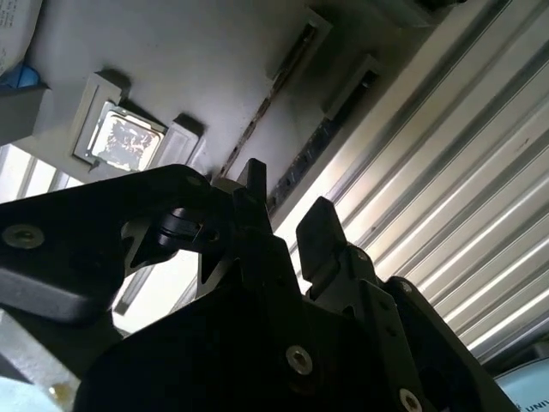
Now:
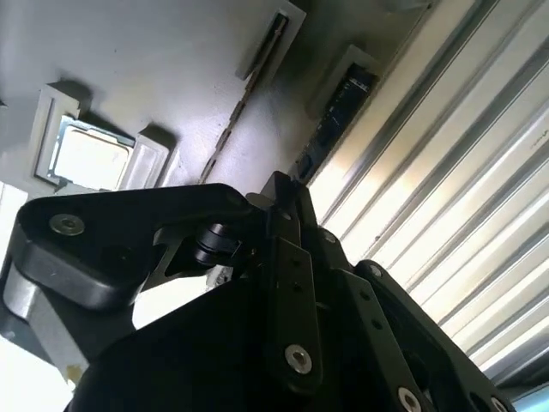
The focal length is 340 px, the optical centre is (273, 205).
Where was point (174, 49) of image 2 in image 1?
[210, 48]
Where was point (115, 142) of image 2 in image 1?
[149, 128]
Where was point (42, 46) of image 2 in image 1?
[91, 39]
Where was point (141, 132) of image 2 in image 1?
[174, 120]
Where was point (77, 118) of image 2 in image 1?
[118, 104]
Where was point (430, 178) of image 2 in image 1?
[425, 173]
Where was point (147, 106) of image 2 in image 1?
[180, 97]
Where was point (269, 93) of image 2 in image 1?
[294, 92]
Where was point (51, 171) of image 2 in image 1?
[89, 151]
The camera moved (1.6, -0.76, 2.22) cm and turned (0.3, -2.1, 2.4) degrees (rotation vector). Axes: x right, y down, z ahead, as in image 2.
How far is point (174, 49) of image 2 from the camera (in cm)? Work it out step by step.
In image 1: (210, 48)
Lens distortion: small
Corrected for the turn = (210, 48) rotated by (-0.3, 2.1, -2.4) degrees = (217, 54)
Disparity in x = 217 - 174 = 43 px
Pixels from centre = 217 - 273 = -56 px
Depth = (focal length · move right - pixels from centre · move ahead) / disparity = (340 · 1.6 - (-56) · 2.22) / 43 = (544 - (-124.32)) / 43 = 668.32 / 43 = 15.5 cm
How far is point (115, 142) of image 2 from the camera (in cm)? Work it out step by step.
In image 1: (149, 128)
Lens distortion: small
Corrected for the turn = (149, 128) rotated by (-0.3, 2.1, -2.4) degrees = (160, 136)
Disparity in x = 160 - 115 = 45 px
Pixels from centre = 160 - 273 = -113 px
Depth = (focal length · move right - pixels from centre · move ahead) / disparity = (340 · 1.6 - (-113) · 2.22) / 45 = (544 - (-250.86)) / 45 = 794.86 / 45 = 17.7 cm
